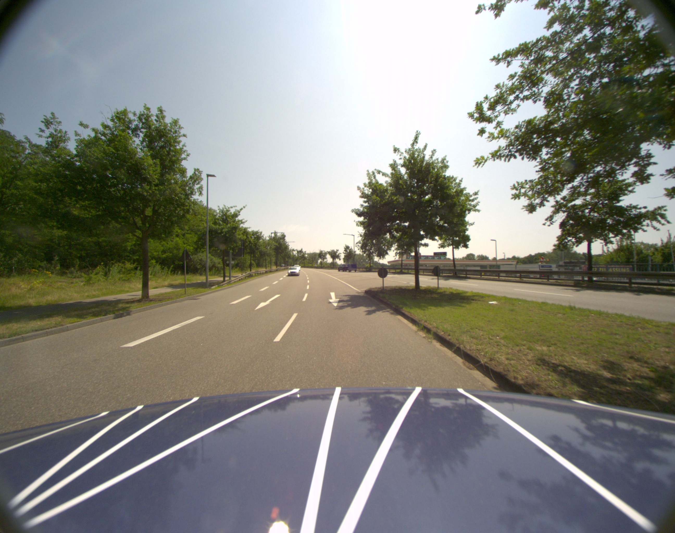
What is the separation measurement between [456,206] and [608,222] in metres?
8.65

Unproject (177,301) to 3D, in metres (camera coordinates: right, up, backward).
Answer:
(-8.42, -1.68, -12.38)

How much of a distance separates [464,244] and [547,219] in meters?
10.7

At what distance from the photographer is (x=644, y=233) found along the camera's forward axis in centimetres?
1219

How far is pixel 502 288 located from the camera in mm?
14463

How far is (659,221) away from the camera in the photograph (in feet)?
37.0

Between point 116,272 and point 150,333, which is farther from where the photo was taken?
point 116,272

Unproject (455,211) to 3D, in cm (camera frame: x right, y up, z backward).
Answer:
(552, 273, -1121)

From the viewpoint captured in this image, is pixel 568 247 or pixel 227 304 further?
pixel 568 247

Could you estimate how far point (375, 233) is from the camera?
38.9 ft

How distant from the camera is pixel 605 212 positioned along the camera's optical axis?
42.3 ft

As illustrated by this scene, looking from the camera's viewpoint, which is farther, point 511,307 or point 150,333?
point 511,307

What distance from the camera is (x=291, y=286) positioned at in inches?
806

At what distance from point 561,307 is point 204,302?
14.9 metres

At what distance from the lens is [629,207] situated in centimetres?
1298

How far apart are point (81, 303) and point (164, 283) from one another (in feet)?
31.0

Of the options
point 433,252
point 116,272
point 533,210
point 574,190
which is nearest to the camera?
point 574,190

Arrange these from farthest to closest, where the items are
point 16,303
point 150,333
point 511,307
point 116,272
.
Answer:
point 116,272 → point 16,303 → point 511,307 → point 150,333

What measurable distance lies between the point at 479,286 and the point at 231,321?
51.2 feet

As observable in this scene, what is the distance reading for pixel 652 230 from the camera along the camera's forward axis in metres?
11.8

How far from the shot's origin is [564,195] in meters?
3.42

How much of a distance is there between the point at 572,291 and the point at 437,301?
26.0ft

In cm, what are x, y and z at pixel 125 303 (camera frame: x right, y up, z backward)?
(-1032, -167, -1147)
